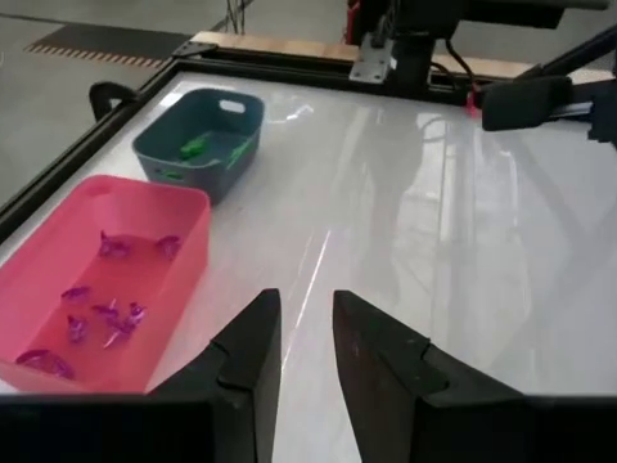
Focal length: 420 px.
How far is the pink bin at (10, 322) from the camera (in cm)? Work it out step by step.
Real size ≈ 13.4 cm
Opposite edges: (22, 246), (177, 323)
Size in the image = √((177 − 22)² + (323 − 246)²) = 173 px
Distance from the camera = focal length × real size ÷ size in the image = 420 × 13.4 ÷ 173 = 32.5 cm
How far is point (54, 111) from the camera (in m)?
2.30
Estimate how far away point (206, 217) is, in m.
0.35
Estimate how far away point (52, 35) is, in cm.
309.3
